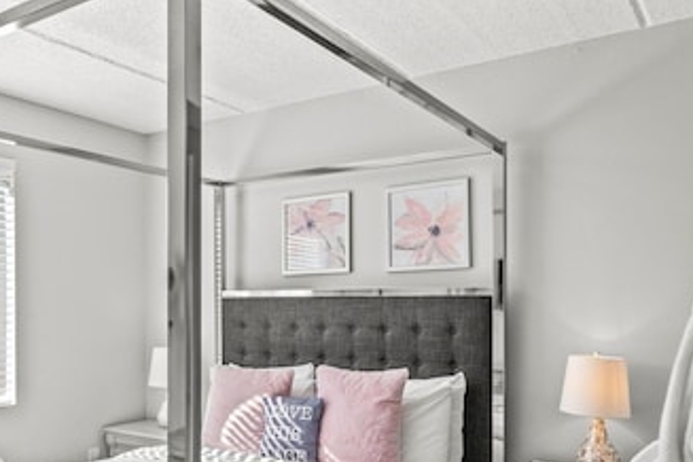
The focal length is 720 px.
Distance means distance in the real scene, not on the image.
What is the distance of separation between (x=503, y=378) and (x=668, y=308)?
0.70 m

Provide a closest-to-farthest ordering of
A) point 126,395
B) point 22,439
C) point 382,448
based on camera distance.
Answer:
point 382,448 < point 22,439 < point 126,395

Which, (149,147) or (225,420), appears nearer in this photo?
(225,420)

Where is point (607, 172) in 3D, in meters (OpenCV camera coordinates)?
(1.08, -0.23, 3.33)

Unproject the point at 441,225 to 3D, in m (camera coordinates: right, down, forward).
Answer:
(0.45, -0.01, 3.66)

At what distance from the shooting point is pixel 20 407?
3.59m

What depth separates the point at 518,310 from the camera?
3432 mm

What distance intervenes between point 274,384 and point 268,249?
100cm

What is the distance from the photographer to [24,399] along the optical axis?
11.9 feet

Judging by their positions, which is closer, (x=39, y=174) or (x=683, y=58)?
(x=683, y=58)

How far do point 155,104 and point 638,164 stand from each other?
7.96 ft

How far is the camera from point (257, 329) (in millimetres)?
3913

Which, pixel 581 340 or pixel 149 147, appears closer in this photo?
pixel 581 340

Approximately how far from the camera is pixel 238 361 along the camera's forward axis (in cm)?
396

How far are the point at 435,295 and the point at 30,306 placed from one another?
215 cm

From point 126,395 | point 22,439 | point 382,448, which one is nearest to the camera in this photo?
point 382,448

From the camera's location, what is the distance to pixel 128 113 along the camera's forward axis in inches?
165

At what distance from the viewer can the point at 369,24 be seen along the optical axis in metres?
3.08

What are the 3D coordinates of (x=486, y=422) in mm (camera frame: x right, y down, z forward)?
(610, 859, 3271)

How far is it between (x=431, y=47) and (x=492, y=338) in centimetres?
131

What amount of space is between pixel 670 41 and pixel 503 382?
5.05ft

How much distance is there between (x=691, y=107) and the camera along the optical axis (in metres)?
3.22

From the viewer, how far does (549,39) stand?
133 inches
